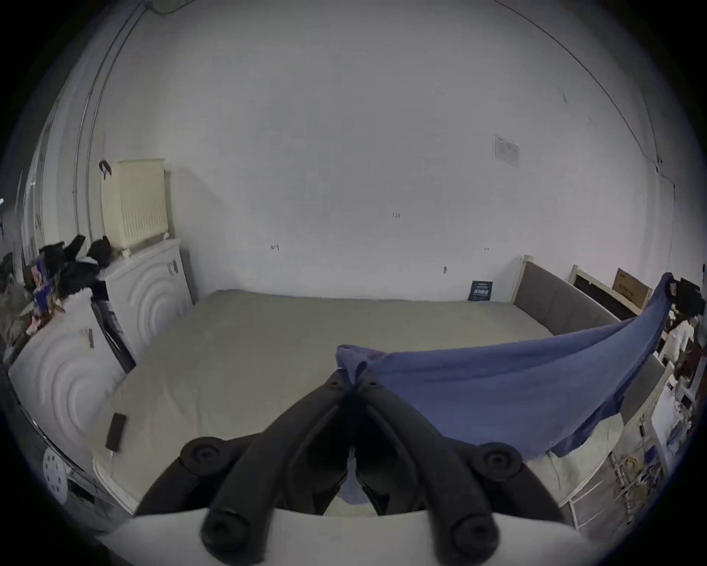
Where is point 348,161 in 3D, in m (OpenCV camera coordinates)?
(-0.026, -0.605, 0.917)

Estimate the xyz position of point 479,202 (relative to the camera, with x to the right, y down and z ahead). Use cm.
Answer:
(72.0, -46.8, 99.7)

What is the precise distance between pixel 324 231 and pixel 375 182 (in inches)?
14.16

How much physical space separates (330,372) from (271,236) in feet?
2.541

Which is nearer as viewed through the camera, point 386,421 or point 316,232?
point 386,421

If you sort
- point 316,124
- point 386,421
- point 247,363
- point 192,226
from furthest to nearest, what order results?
point 192,226
point 316,124
point 247,363
point 386,421

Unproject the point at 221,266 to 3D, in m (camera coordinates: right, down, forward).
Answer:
(-0.811, -0.108, 1.110)

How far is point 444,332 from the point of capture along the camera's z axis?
0.896 metres

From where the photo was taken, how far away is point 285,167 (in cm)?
91.4

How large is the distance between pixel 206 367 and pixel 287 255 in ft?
2.323

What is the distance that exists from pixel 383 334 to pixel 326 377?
0.337 meters

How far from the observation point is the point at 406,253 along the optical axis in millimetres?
1118

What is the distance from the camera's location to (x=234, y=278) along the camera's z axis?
1.144 m

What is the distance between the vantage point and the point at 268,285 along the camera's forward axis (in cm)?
116.6

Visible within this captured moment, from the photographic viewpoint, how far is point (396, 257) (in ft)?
3.687

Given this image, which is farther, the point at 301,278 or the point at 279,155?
the point at 301,278

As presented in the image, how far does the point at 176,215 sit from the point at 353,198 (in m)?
1.112

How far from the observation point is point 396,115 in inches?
32.10

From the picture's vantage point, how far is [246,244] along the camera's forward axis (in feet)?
3.496

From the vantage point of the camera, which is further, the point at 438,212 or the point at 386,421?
the point at 438,212

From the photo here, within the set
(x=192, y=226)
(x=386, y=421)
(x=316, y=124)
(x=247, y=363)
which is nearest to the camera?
(x=386, y=421)

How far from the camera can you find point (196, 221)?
989 millimetres

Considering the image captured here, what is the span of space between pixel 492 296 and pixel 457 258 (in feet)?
1.451
